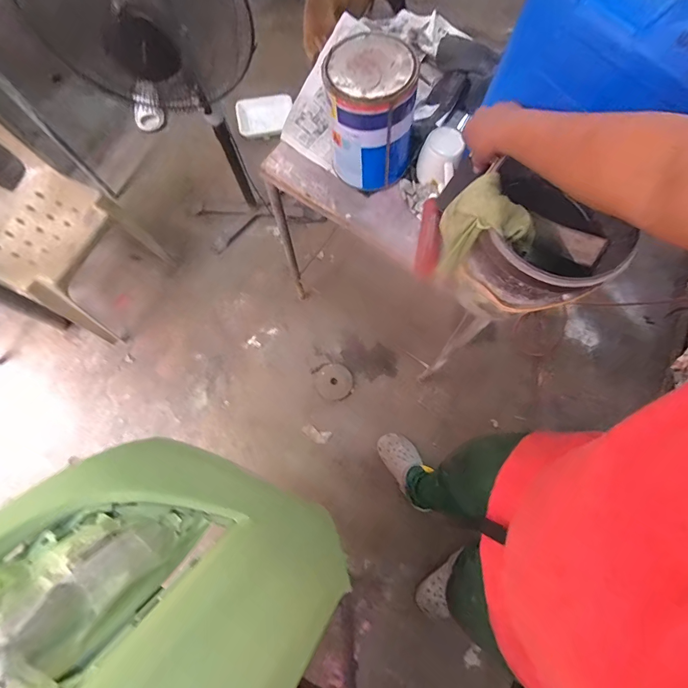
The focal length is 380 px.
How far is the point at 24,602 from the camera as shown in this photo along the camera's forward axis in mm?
450

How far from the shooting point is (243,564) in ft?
2.30

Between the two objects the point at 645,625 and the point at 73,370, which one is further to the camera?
the point at 73,370

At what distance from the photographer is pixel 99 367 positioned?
1.46 m

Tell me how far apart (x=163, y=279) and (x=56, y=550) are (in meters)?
1.24

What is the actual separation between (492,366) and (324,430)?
678 millimetres

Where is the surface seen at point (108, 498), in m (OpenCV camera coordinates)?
(-0.353, 0.232, 0.568)

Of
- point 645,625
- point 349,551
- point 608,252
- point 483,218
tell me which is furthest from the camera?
point 349,551

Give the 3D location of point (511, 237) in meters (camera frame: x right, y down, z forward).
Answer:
(0.242, -0.154, 0.546)

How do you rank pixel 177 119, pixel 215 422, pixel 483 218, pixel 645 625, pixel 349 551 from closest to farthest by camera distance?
1. pixel 645 625
2. pixel 483 218
3. pixel 349 551
4. pixel 215 422
5. pixel 177 119

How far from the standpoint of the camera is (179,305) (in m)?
1.51

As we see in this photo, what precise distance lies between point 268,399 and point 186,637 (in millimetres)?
861

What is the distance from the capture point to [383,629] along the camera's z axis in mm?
1252

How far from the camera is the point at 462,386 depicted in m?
1.44

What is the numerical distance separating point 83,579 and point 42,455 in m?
1.16

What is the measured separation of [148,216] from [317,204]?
124.4 centimetres

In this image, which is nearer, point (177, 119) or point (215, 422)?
point (215, 422)

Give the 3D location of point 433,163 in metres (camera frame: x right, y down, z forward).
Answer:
(0.181, -0.367, 0.770)

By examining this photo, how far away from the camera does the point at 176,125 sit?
1.73 meters

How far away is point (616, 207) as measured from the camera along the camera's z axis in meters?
0.38

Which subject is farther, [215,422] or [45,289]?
[215,422]

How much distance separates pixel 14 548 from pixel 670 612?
69.0 centimetres

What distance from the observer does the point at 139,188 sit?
1.70 meters
